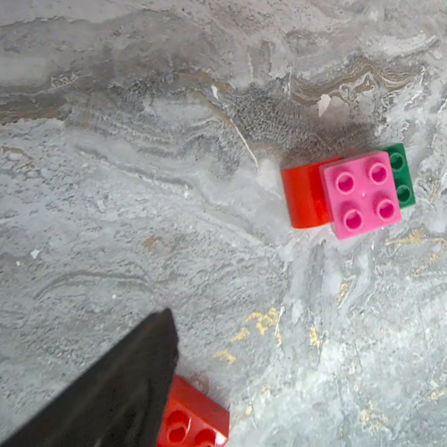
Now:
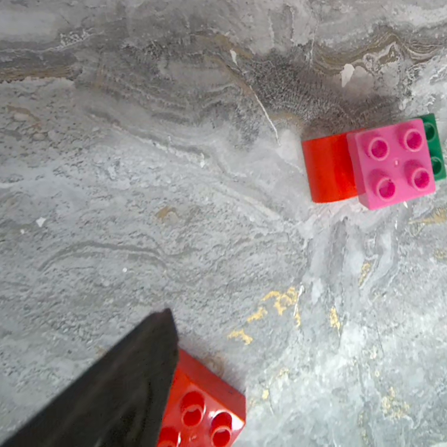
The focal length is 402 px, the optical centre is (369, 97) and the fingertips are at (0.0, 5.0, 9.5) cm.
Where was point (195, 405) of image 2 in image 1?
[180, 423]
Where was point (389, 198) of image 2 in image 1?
[355, 229]
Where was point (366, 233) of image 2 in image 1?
[344, 254]
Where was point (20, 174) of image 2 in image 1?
[15, 210]
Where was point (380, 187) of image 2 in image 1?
[347, 218]
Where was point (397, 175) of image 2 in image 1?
[364, 207]
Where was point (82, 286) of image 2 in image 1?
[74, 313]
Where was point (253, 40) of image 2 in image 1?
[233, 75]
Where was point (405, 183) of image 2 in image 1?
[372, 213]
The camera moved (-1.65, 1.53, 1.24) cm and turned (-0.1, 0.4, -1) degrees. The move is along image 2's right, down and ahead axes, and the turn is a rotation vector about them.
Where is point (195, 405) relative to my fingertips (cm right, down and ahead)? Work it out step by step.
Same point in image 1: (180, 423)
Lens distortion: small
Without the rotation = (180, 423) rotated by (0.1, -0.4, 1) degrees = (171, 420)
Shift in x = 171 − 195 = -24 px
Pixels from centre = 171 − 369 = -198 px
Depth = (focal length × move right − pixels from centre × move ahead) / shift = (402 × (-1.65) − (-198) × 1.24) / (-24) = (-663.3 − (-245.52)) / (-24) = -417.78 / (-24) = 17.4 cm
Right of the camera ≈ -7.5 cm
Down from the camera ≈ 12.5 cm
Offset = (right, down, depth) − fingertips = (-7.5, 12.5, 17.4) − (0.0, 5.0, 9.5) = (-7.5, 7.5, 7.9) cm
Between the fingers? no
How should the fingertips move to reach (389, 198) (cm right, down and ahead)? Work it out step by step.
Same point in image 1: (355, 229)
Lens distortion: small
Without the rotation = (355, 229) rotated by (0.1, -0.4, 1) degrees = (350, 228)
Shift in x = 350 − 389 = -39 px
Pixels from centre = 350 − 369 = -19 px
Depth = (focal length × move right − pixels from centre × move ahead) / shift = (402 × (-1.65) − (-19) × 1.24) / (-39) = (-663.3 − (-23.56)) / (-39) = -639.74 / (-39) = 16.4 cm
Right of the camera ≈ 0.8 cm
Down from the camera ≈ 3.8 cm
Offset = (right, down, depth) − fingertips = (0.8, 3.8, 16.4) − (0.0, 5.0, 9.5) = (0.8, -1.2, 6.9) cm
Between the fingers? no
